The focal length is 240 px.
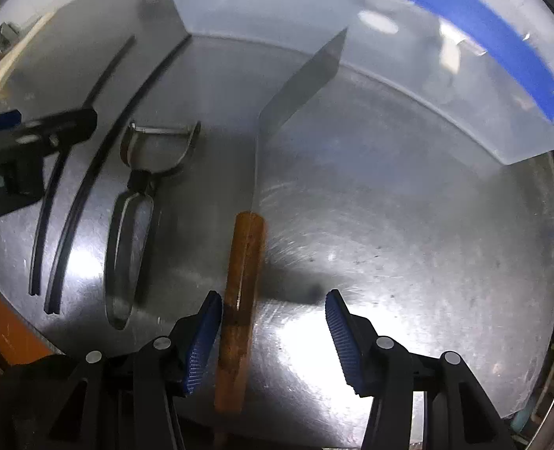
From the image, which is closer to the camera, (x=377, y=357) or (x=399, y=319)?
(x=377, y=357)

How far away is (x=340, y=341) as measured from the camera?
0.086m

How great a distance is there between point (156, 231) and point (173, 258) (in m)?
0.016

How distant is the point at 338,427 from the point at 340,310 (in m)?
0.079

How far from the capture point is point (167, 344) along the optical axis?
0.221 feet

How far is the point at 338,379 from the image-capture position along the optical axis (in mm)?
103

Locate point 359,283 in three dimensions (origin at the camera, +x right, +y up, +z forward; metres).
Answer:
(0.041, -0.028, 0.113)

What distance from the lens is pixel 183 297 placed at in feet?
0.350

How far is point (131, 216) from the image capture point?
10.1 cm

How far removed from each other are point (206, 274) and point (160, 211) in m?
0.039

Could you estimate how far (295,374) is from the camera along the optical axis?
10.3 cm

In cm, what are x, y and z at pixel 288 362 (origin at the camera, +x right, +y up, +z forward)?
(0.6, -6.6, 10.4)

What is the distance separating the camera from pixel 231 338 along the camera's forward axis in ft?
0.314

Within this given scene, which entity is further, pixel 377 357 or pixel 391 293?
pixel 391 293

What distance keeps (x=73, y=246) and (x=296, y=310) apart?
131 mm

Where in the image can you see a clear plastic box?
(408, 52)

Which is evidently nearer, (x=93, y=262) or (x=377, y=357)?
(x=377, y=357)

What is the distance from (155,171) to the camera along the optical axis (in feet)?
0.369
